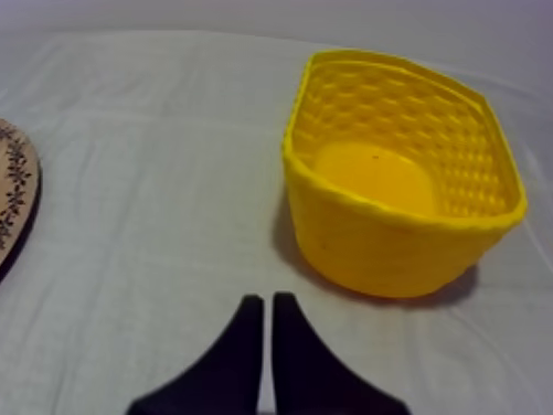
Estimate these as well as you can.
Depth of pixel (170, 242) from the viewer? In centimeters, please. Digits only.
33

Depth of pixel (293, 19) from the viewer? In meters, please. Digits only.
0.59

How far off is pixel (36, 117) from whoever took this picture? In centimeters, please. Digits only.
41

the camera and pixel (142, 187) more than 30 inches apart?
no

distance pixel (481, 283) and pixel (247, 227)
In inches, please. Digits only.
8

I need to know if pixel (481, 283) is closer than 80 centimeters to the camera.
yes

